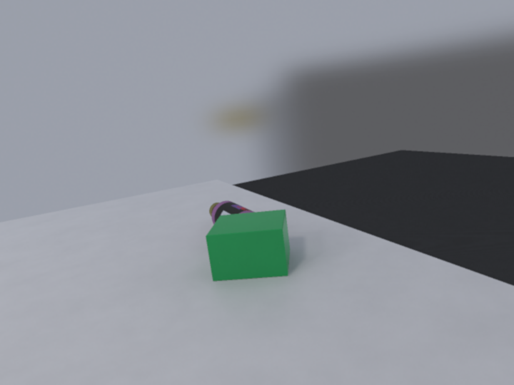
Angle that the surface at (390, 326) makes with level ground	0 deg
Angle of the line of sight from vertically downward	78 deg
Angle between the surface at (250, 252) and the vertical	0 deg
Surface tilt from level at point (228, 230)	1 deg
